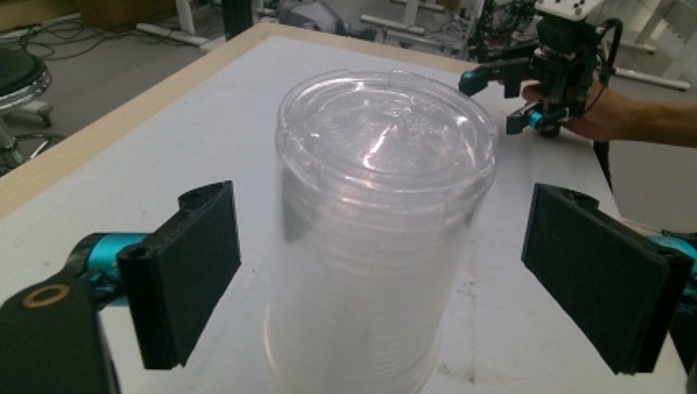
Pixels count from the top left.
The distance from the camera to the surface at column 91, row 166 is 32.9 cm.
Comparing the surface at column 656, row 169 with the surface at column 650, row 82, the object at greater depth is the surface at column 650, row 82.
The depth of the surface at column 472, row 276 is 28.3 cm.
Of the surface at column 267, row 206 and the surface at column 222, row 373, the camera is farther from the surface at column 267, row 206.
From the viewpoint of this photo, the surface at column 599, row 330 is 7.7 cm away.
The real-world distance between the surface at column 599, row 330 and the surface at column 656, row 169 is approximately 203.0 cm.
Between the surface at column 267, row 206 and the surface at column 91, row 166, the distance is 17.2 cm.
